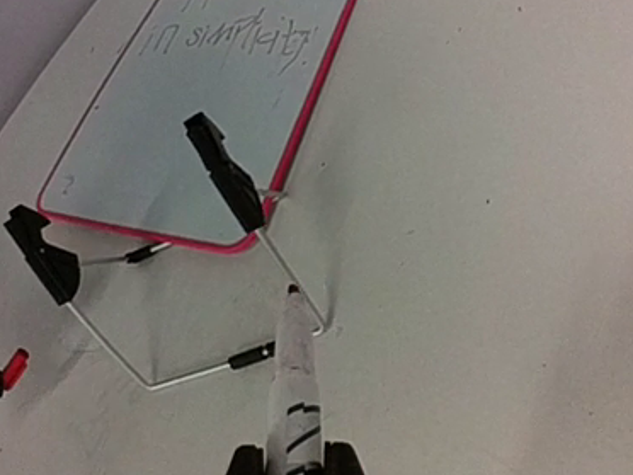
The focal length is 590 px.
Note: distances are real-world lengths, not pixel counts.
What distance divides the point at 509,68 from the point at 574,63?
0.175ft

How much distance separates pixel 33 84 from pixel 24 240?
0.493 m

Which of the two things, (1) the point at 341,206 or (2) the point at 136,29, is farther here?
(2) the point at 136,29

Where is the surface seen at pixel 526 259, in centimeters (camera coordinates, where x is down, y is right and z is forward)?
(1.6, 13.8, 36.8)

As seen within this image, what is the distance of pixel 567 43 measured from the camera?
0.428 metres

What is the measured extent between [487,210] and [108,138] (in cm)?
41.2

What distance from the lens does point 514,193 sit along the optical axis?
39.2 centimetres

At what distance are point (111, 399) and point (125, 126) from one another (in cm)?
29.6

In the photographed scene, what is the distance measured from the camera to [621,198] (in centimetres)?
35.8

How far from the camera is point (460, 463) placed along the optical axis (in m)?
0.329

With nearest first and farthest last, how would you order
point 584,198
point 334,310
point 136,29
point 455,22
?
1. point 584,198
2. point 334,310
3. point 455,22
4. point 136,29

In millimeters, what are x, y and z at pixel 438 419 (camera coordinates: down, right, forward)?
(113, 75, 347)

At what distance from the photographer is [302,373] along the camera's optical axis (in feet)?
0.368

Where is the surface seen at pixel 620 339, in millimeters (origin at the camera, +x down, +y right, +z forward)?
(66, 183, 321)

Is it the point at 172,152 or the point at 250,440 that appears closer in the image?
the point at 250,440

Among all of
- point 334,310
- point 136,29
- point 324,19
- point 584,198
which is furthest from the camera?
point 136,29

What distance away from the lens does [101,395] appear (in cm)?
45.3

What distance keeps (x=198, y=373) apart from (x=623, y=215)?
32.0 cm

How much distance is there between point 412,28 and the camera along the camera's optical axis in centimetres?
50.1

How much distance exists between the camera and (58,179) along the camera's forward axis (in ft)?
1.992

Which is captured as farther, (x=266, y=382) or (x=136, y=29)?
(x=136, y=29)

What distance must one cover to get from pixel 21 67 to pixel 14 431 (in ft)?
1.755

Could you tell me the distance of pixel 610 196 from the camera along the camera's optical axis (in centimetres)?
36.1
